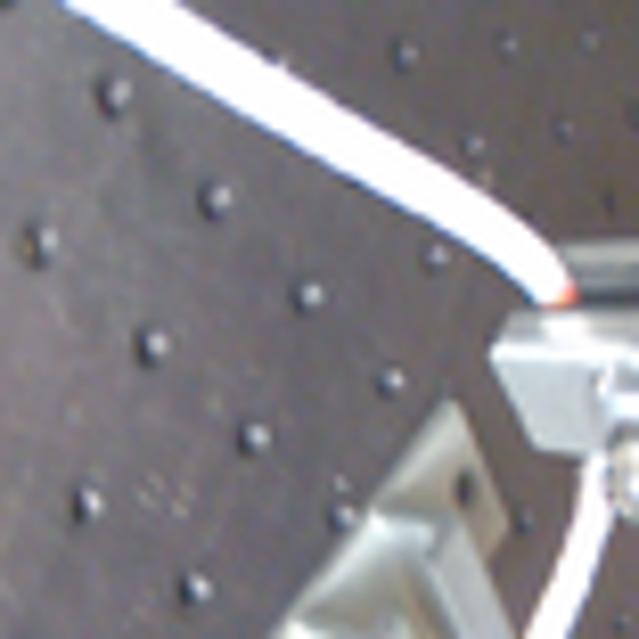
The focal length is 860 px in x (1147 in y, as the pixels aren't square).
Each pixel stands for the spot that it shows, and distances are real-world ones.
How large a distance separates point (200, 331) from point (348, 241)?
0.037 metres

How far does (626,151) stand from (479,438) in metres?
0.087

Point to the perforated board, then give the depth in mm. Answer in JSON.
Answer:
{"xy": [86, 438], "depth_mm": 147}

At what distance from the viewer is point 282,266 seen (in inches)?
6.72

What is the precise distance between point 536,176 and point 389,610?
0.332 ft

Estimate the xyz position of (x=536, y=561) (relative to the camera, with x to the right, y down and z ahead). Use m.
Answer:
(0.055, 0.046, 0.210)

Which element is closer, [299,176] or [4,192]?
[4,192]

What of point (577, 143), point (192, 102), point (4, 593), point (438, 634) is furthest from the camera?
point (577, 143)

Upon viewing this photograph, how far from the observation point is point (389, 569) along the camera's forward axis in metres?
0.178

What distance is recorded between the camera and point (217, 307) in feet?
0.532

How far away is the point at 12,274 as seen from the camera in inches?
5.53

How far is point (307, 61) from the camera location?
17.6 cm

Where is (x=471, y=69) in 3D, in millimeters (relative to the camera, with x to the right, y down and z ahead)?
(37, -46, 203)

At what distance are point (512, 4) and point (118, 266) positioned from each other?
11.8cm

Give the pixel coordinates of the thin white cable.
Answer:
(208, 45)

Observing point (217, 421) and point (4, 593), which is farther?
point (217, 421)

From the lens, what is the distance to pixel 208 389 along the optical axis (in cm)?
16.1

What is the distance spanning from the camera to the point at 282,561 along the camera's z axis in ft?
0.552

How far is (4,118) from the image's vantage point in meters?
0.140
